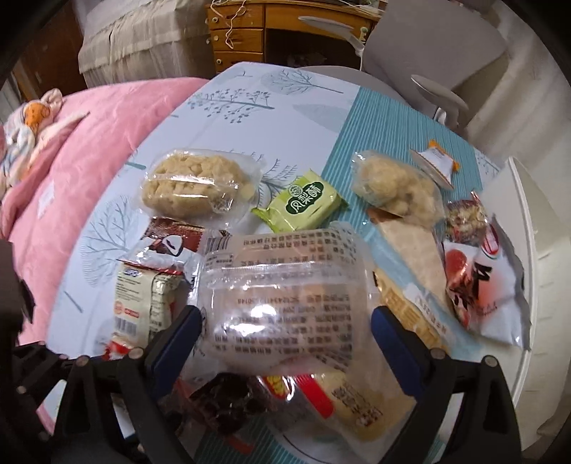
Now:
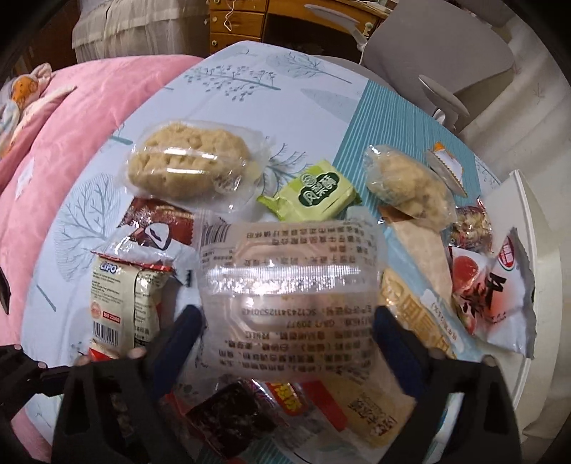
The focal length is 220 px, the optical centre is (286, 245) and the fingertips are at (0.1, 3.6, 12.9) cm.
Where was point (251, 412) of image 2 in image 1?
[244, 394]
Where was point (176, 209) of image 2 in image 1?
[188, 224]
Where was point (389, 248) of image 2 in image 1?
[374, 248]
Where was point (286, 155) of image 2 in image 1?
[279, 170]
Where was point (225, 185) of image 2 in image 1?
[219, 206]
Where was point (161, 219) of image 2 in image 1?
[176, 232]
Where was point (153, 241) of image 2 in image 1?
[168, 250]
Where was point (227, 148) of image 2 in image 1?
[222, 173]
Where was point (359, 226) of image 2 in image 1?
[336, 232]
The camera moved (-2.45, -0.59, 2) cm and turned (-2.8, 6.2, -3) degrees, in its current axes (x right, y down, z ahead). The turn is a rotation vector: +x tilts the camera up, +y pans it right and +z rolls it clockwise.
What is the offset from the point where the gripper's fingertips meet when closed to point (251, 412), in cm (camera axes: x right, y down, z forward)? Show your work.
Same point in image 1: (244, 394)
Lens distortion: too large to triangulate
Estimated depth ~ 9.5 cm
Right of the camera ~ -1.9 cm
Down from the camera ~ 9.3 cm
From the fingertips = (right, down, depth) - fingertips = (-1.9, 9.3, 9.5) - (0.1, 3.6, 12.9) = (-2.0, 5.7, -3.4) cm
Would the fingertips close on that exact spot? no
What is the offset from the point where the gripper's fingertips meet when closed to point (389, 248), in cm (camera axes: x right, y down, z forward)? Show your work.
Same point in image 1: (374, 248)
Lens distortion: too large to triangulate
Estimated depth ~ 15.0 cm
Right of the camera ~ 7.6 cm
Down from the camera ~ 0.3 cm
From the fingertips = (right, down, depth) - fingertips = (7.6, 0.3, 15.0) - (0.1, 3.6, 12.9) = (7.5, -3.3, 2.1) cm
Would the fingertips close on that exact spot? no
